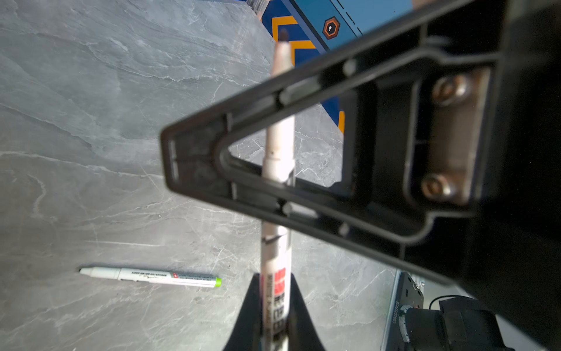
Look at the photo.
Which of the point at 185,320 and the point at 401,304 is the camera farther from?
The point at 401,304
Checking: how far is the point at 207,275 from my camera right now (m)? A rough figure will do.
0.23 m
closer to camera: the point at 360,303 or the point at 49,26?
The point at 49,26
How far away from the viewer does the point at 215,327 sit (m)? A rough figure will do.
0.22 m
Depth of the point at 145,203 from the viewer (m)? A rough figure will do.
0.23 m
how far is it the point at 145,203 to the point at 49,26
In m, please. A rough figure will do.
0.24 m
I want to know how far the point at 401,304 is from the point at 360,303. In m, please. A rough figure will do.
0.11 m
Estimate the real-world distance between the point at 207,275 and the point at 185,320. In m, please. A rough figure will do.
0.04 m
